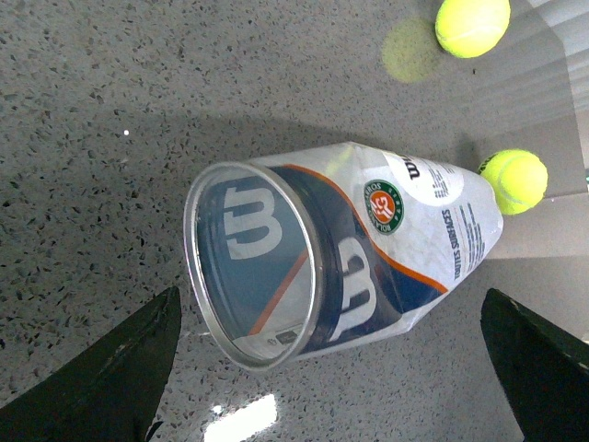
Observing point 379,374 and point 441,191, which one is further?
point 379,374

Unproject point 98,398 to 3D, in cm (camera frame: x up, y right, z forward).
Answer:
(-3.1, -3.5, 6.5)

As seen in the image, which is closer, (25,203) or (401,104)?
(25,203)

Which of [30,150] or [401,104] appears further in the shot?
[401,104]

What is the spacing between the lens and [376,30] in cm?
29.3

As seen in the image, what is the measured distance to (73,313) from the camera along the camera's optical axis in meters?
0.126

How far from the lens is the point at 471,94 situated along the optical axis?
0.427 meters

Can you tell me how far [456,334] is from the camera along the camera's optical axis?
1.073 ft

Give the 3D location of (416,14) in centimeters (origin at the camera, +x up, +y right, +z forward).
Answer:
(20.4, 11.8, 35.0)

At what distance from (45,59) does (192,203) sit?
72mm

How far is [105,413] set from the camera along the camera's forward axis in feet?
0.222

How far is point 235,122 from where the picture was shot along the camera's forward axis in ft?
0.604

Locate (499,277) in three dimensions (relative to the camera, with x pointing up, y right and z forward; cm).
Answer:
(-5.9, 23.7, 42.2)

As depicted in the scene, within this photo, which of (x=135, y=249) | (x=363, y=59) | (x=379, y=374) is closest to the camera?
(x=135, y=249)

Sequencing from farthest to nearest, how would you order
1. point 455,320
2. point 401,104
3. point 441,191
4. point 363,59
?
1. point 455,320
2. point 401,104
3. point 363,59
4. point 441,191

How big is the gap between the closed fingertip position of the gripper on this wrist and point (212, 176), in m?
0.075

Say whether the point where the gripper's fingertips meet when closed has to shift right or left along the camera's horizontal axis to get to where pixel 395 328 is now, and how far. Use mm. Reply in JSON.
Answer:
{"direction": "right", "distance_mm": 33}

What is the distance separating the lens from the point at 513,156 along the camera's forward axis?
35.8 centimetres

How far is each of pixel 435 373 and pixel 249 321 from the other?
0.678 feet

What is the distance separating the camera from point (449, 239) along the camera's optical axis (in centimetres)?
18.8

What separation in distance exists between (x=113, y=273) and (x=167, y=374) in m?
0.059

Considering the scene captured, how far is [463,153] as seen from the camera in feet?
1.277

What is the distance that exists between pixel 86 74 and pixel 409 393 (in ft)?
0.897

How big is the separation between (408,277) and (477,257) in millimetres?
79

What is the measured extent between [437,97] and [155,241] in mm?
318

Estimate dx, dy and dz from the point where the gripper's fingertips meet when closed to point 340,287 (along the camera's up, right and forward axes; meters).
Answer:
(0.002, 0.006, 0.017)

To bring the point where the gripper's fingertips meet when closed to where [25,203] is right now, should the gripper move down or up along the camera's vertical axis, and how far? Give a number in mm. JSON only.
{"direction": "up", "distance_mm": 29}
